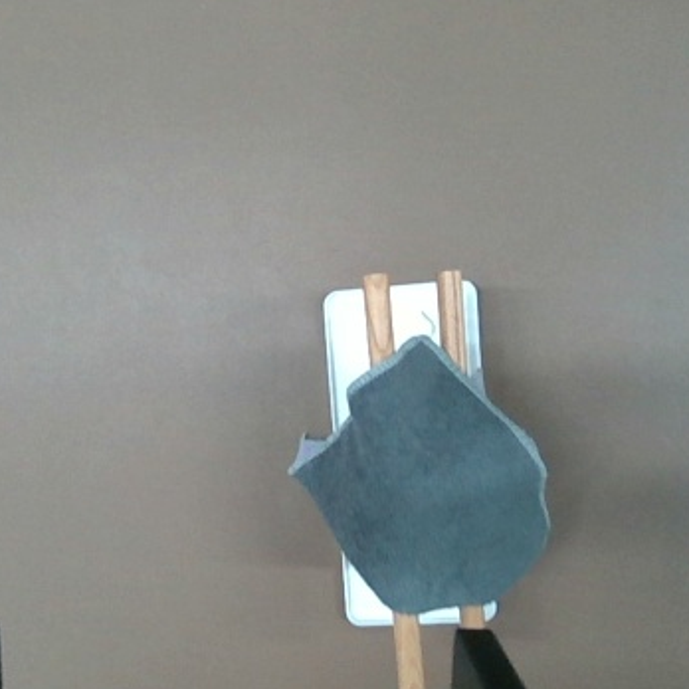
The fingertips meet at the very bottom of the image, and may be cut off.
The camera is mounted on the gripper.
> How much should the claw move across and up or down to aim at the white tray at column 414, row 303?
Right by 10.5 cm; up by 8.4 cm.
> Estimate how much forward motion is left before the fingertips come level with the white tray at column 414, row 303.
37.8 cm.
